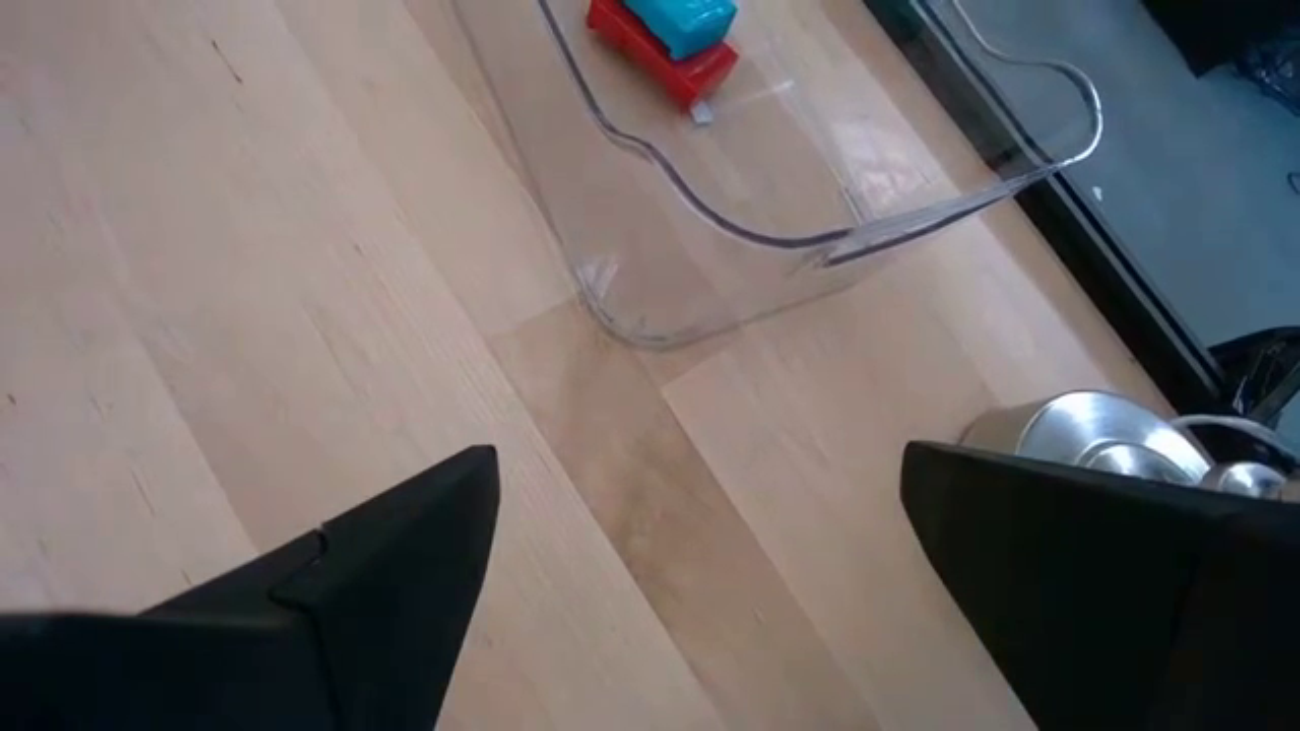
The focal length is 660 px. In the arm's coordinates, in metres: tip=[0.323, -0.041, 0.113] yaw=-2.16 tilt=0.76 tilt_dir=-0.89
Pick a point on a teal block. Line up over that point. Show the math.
Teal block: at (683, 33)
Spot straight below the gripper: (572, 544)
Error right in the picture ≈ 0.031 m
Error up in the picture ≈ 0.201 m
Picture right, in the arm's axes = (cos(yaw), sin(yaw)) = (cos(-2.16), sin(-2.16)) = (-0.556, -0.831)
Picture up, in the arm's axes = (-sin(yaw), cos(yaw)) = (0.831, -0.556)
Move = error right × picture right + error up × picture up = 0.031 × (-0.556, -0.831) + 0.201 × (0.831, -0.556) = (0.150, -0.138) m
Target = tip + move = (0.323, -0.041) + (0.150, -0.138) = (0.473, -0.179) m
Length of the move = √(0.150² + (-0.138)²) = 0.204 m
Already lined up (within 0.02 m)? 0.204 ≥ 0.02, so no
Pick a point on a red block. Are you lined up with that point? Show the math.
Red block: at (687, 78)
Spot straight below the gripper: (572, 544)
Error right in the picture ≈ 0.038 m
Error up in the picture ≈ 0.195 m
Picture right, in the arm's axes = (cos(yaw), sin(yaw)) = (cos(-2.16), sin(-2.16)) = (-0.556, -0.831)
Picture up, in the arm's axes = (-sin(yaw), cos(yaw)) = (0.831, -0.556)
Move = error right × picture right + error up × picture up = 0.038 × (-0.556, -0.831) + 0.195 × (0.831, -0.556) = (0.141, -0.140) m
Target = tip + move = (0.323, -0.041) + (0.141, -0.140) = (0.464, -0.181) m
Length of the move = √(0.141² + (-0.140)²) = 0.199 m
Lined up (within 0.02 m)? 0.199 ≥ 0.02, so no
